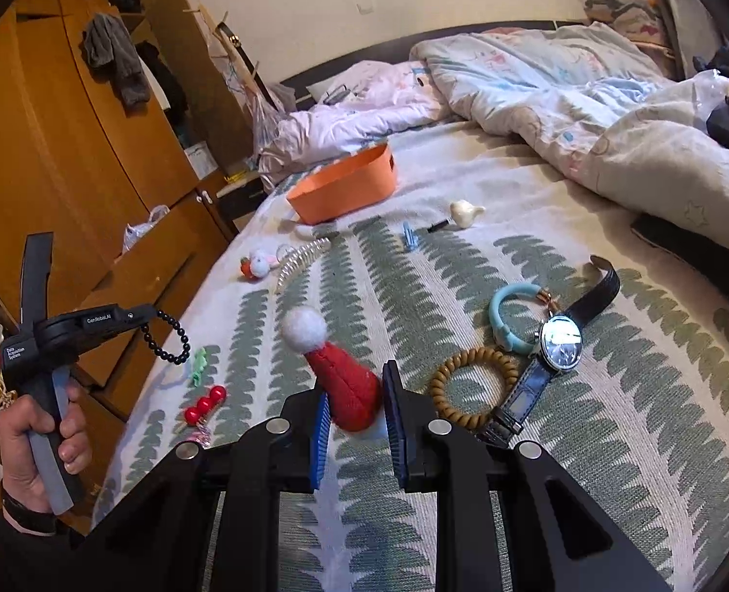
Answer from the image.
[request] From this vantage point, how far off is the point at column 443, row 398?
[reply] 17.1 centimetres
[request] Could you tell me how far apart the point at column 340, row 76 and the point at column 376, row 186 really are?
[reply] 105.2 centimetres
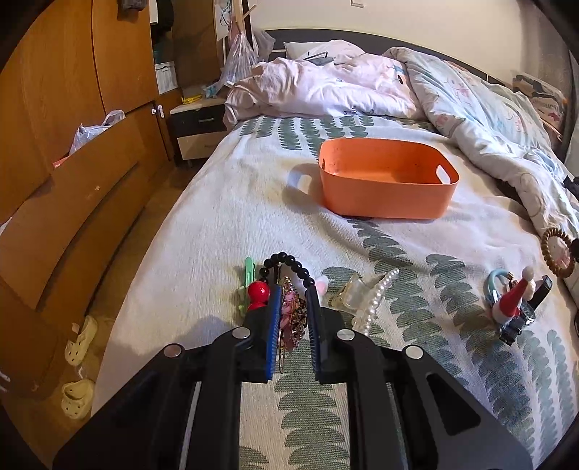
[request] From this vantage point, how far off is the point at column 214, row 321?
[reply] 18.5 centimetres
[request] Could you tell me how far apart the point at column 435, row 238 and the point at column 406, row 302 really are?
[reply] 10.4 centimetres
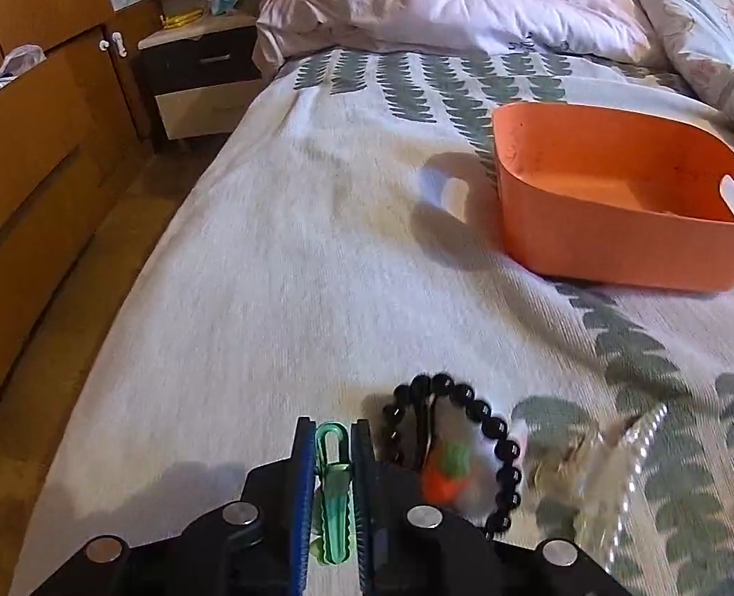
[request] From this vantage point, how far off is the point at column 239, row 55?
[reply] 105.9 centimetres
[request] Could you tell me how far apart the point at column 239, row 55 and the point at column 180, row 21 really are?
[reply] 30.0 centimetres
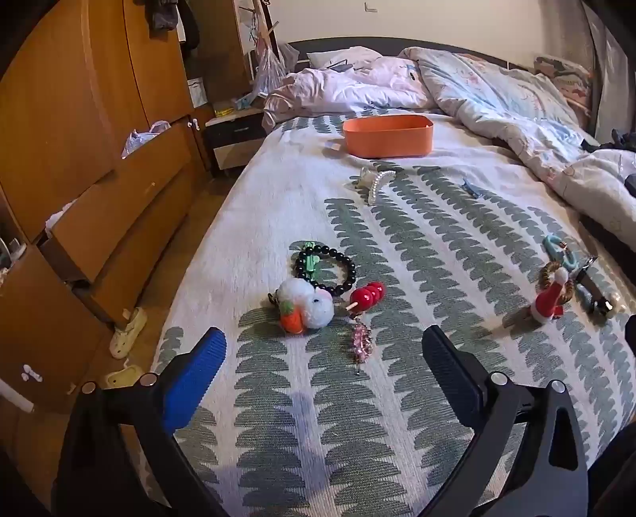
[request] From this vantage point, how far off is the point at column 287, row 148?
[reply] 57.7 centimetres
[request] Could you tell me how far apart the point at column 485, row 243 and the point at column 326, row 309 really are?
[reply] 21.7 centimetres
